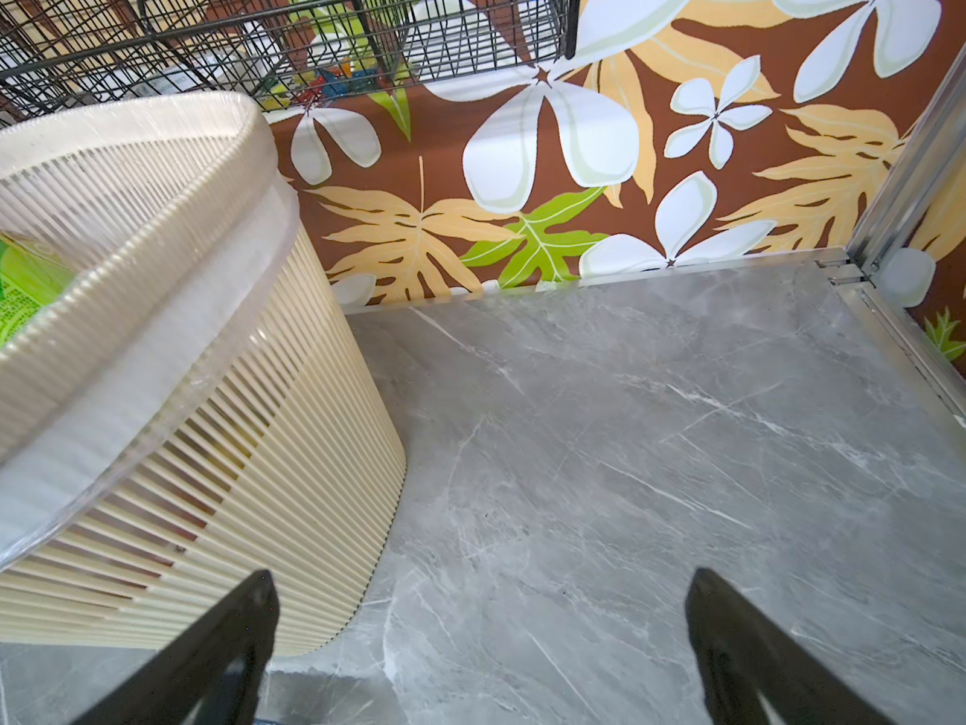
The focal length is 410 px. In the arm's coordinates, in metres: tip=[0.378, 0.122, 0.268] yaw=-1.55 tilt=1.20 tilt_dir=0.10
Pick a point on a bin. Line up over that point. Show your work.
Bin: pixel (180, 471)
Going straight down, the gripper lands at: (545, 695)
Error right in the image: about -0.126 m
Error up in the image: about 0.054 m
Image right, in the arm's axes = (cos(yaw), sin(yaw)) = (cos(-1.55), sin(-1.55)) = (0.021, -1.000)
Image up, in the arm's axes = (-sin(yaw), cos(yaw)) = (1.000, 0.021)
Move = error right * image right + error up * image up = -0.126 * (0.021, -1.000) + 0.054 * (1.000, 0.021) = (0.051, 0.127) m
Goal = tip + move = (0.378, 0.122) + (0.051, 0.127) = (0.429, 0.249) m
Length of the move = sqrt(0.051^2 + 0.127^2) = 0.137 m
Lined up before moving (within 0.02 m)? 0.137 >= 0.02, so no
